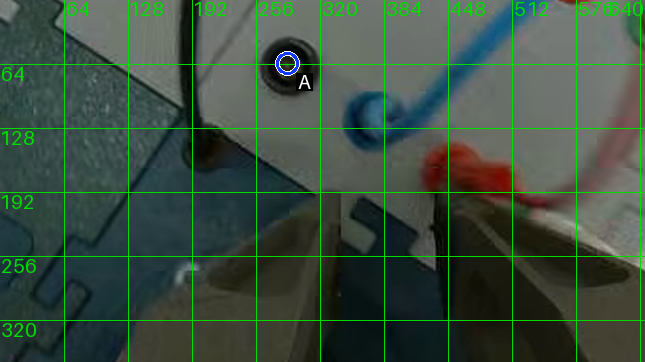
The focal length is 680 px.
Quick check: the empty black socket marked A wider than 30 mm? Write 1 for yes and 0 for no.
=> 0
